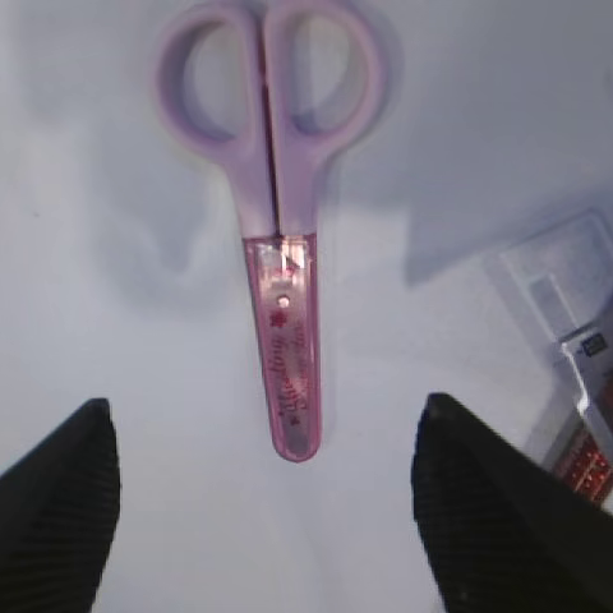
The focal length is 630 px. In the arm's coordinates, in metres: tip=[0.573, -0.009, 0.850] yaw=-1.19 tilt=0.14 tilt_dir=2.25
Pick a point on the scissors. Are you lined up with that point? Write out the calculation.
Scissors: pixel (275, 206)
Spot straight below the gripper: (283, 299)
Offset right in the image ~ -0.002 m
Offset up in the image ~ 0.024 m
Image right, in the arm's axes = (cos(yaw), sin(yaw)) = (cos(-1.19), sin(-1.19)) = (0.372, -0.928)
Image up, in the arm's axes = (-sin(yaw), cos(yaw)) = (0.928, 0.372)
Move = offset right * image right + offset up * image up = -0.002 * (0.372, -0.928) + 0.024 * (0.928, 0.372) = (0.022, 0.011) m
Target = tip + move = (0.573, -0.009) + (0.022, 0.011) = (0.595, 0.002) m
Length of the move = sqrt(0.022**2 + 0.011**2) = 0.025 m
Lined up (within 0.02 m)? 0.025 >= 0.02, so no
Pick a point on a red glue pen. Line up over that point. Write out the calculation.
Red glue pen: pixel (590, 469)
Spot straight below the gripper: (283, 299)
Offset right in the image ~ 0.082 m
Offset up in the image ~ -0.042 m
Image right, in the arm's axes = (cos(yaw), sin(yaw)) = (cos(-1.19), sin(-1.19)) = (0.372, -0.928)
Image up, in the arm's axes = (-sin(yaw), cos(yaw)) = (0.928, 0.372)
Move = offset right * image right + offset up * image up = 0.082 * (0.372, -0.928) + (-0.042) * (0.928, 0.372) = (-0.008, -0.092) m
Target = tip + move = (0.573, -0.009) + (-0.008, -0.092) = (0.565, -0.101) m
Length of the move = sqrt((-0.008)**2 + (-0.092)**2) = 0.092 m
Lined up before the move (within 0.02 m)? 0.092 >= 0.02, so no
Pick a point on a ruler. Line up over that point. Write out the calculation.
Ruler: pixel (598, 351)
Spot straight below the gripper: (283, 299)
Offset right in the image ~ 0.075 m
Offset up in the image ~ -0.004 m
Image right, in the arm's axes = (cos(yaw), sin(yaw)) = (cos(-1.19), sin(-1.19)) = (0.372, -0.928)
Image up, in the arm's axes = (-sin(yaw), cos(yaw)) = (0.928, 0.372)
Move = offset right * image right + offset up * image up = 0.075 * (0.372, -0.928) + (-0.004) * (0.928, 0.372) = (0.024, -0.071) m
Target = tip + move = (0.573, -0.009) + (0.024, -0.071) = (0.597, -0.080) m
Length of the move = sqrt(0.024**2 + (-0.071)**2) = 0.075 m
Lined up before the move (within 0.02 m)? 0.075 >= 0.02, so no
